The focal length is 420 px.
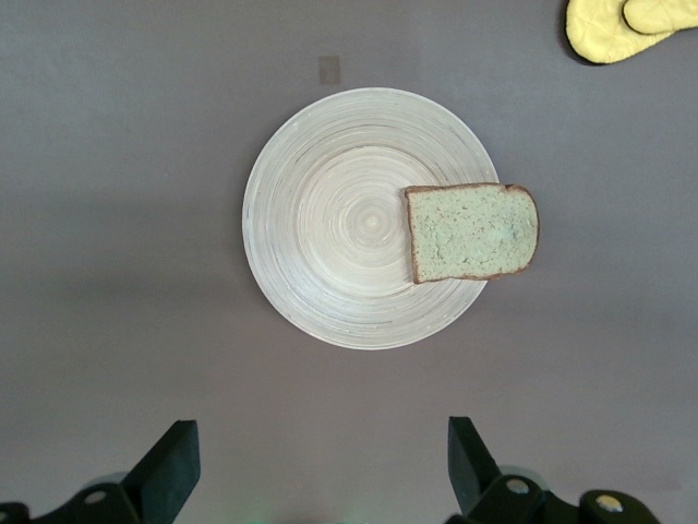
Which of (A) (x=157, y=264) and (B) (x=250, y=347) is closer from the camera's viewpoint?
(A) (x=157, y=264)

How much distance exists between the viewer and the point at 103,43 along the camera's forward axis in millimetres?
449

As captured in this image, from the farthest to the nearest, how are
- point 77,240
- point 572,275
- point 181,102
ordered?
point 572,275 → point 77,240 → point 181,102

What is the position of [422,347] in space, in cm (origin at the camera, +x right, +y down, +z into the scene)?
(9.6, 11.1, 58.1)

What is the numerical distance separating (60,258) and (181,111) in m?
0.233

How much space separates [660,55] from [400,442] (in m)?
0.597

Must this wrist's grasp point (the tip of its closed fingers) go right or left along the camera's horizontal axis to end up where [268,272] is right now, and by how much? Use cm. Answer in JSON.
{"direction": "left", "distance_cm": 8.8}

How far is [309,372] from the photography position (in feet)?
1.897

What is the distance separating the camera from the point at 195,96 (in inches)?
18.54

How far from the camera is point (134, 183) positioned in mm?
492

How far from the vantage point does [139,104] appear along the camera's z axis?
46.8cm

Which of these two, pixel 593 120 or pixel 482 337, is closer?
pixel 593 120

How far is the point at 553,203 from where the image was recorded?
1.753 ft

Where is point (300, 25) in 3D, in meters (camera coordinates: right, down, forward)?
(-0.057, -0.264, 0.460)

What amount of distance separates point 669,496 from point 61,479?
0.936 metres

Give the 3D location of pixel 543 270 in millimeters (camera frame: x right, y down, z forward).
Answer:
(254, 4, 559)

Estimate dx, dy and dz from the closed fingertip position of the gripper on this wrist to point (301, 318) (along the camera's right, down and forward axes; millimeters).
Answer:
(-52, 0, 351)

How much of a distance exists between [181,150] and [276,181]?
11.9 centimetres

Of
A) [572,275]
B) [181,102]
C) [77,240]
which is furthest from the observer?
[572,275]

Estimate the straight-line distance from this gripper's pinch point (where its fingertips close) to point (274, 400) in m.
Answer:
0.449

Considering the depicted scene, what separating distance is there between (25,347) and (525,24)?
724mm

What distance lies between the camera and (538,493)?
0.101 m

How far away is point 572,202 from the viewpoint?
1.756ft

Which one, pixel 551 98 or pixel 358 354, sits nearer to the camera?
pixel 551 98

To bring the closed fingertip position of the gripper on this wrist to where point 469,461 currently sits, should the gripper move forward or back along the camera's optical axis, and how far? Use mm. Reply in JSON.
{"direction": "back", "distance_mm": 45}

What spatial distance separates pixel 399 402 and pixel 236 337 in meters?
0.246

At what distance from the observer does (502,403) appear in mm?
613
